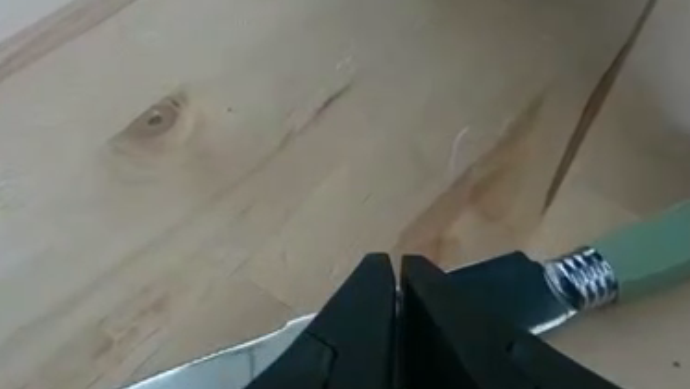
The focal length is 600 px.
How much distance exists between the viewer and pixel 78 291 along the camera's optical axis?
0.345ft

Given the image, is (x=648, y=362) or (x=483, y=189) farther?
(x=483, y=189)

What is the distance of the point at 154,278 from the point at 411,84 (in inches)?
2.96

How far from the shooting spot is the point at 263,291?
109mm

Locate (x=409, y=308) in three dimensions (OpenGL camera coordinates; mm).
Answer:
(10, -17, -90)

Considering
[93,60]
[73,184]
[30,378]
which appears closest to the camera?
[30,378]

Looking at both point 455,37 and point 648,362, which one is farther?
point 455,37

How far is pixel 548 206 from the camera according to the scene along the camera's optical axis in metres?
0.127

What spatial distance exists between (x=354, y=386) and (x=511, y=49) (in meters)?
0.120

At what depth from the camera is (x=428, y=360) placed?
3.23 inches

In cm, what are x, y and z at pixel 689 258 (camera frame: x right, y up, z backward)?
(6.6, -1.2, -11.4)

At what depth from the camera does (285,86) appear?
0.140m

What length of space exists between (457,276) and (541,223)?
2.4cm

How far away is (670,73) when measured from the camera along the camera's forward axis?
0.158 meters

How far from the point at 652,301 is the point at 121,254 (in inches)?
3.93

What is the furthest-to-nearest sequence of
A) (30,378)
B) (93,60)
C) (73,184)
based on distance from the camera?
(93,60)
(73,184)
(30,378)

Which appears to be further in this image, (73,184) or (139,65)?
(139,65)

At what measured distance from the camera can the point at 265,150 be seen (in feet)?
0.420

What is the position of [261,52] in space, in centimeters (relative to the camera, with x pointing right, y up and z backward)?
(-2.0, 3.5, -14.6)

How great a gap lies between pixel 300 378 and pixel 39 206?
0.076m

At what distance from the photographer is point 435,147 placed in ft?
0.439

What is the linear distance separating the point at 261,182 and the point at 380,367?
65 millimetres

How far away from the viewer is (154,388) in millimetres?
97
